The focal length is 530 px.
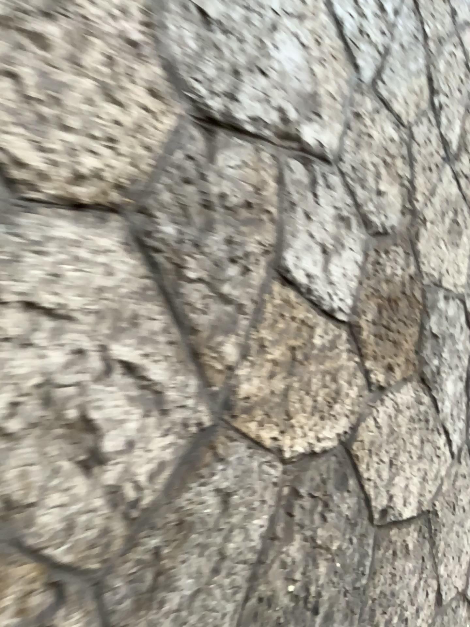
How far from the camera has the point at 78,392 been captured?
0.72 m

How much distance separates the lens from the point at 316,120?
44.8 inches

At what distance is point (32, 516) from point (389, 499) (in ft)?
3.34

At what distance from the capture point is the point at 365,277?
4.25 ft

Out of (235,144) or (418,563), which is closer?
(235,144)

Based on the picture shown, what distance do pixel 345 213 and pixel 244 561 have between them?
77 centimetres

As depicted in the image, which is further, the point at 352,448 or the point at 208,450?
the point at 352,448

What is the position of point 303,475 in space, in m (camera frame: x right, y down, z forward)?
(0.15, 0.36, 1.12)

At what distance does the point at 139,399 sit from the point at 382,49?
3.70ft

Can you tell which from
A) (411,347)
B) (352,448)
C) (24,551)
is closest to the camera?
(24,551)

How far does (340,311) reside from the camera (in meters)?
1.21

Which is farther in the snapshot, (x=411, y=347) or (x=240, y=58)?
(x=411, y=347)

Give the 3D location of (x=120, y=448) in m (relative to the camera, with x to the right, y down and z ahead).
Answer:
(-0.17, 0.21, 0.77)

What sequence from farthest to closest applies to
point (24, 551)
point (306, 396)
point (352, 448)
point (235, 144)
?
point (352, 448)
point (306, 396)
point (235, 144)
point (24, 551)

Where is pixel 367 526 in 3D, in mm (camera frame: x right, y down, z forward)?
(332, 549, 1311)

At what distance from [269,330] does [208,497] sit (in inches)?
12.8

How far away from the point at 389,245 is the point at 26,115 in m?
0.99

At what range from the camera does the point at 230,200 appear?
0.94 metres

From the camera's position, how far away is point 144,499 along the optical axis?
80 cm

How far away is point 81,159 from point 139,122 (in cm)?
12

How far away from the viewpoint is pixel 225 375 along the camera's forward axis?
927mm

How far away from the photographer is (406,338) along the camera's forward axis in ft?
4.73

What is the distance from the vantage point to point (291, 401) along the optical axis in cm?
107
